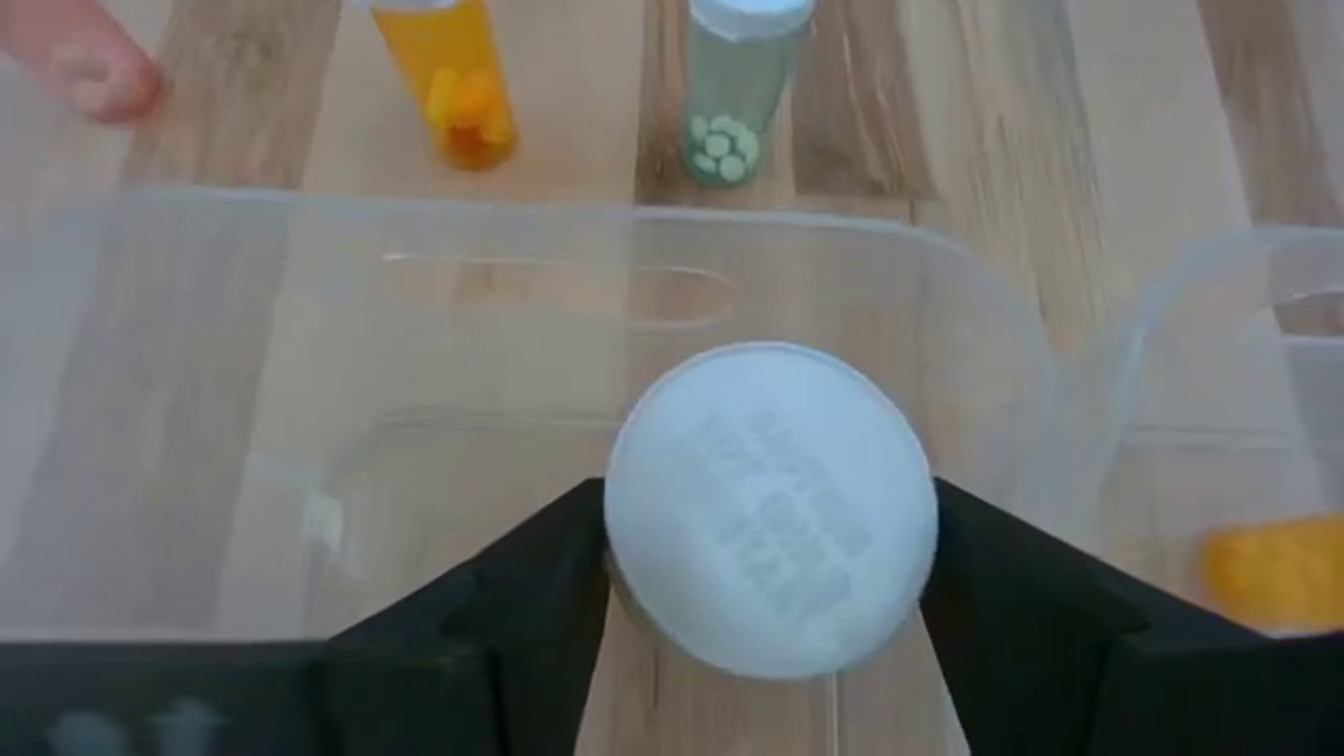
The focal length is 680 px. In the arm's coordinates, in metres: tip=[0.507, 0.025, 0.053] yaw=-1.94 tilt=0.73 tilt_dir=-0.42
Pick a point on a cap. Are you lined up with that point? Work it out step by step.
Cap: at (767, 511)
Going straight down, the gripper lands at: (741, 497)
Error right in the image ≈ -0.001 m
Error up in the image ≈ -0.007 m
Image right, in the arm's axes = (cos(yaw), sin(yaw)) = (cos(-1.94), sin(-1.94)) = (-0.361, -0.933)
Image up, in the arm's axes = (-sin(yaw), cos(yaw)) = (0.933, -0.361)
Move = error right * image right + error up * image up = -0.001 * (-0.361, -0.933) + (-0.007) * (0.933, -0.361) = (-0.006, 0.003) m
New position = tip + move = (0.507, 0.025) + (-0.006, 0.003) = (0.501, 0.028) m
Length of the move = sqrt((-0.006)^2 + 0.003^2) = 0.007 m
Lined up (within 0.02 m)? 0.007 < 0.02, so yes
